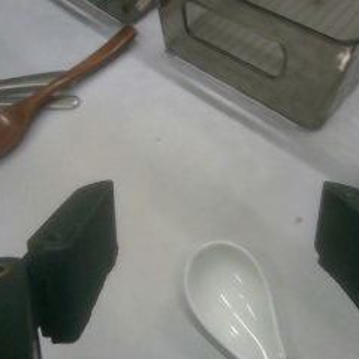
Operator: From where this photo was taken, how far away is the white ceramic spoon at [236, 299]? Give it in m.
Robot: 0.183 metres
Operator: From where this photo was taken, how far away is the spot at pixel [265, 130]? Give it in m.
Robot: 0.233 metres
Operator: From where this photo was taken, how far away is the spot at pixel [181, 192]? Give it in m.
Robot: 0.219 metres
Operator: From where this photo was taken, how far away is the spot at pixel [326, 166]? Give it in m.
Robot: 0.215 metres
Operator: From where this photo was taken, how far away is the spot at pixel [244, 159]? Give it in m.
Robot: 0.225 metres
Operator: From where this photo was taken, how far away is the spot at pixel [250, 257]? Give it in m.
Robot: 0.190 metres
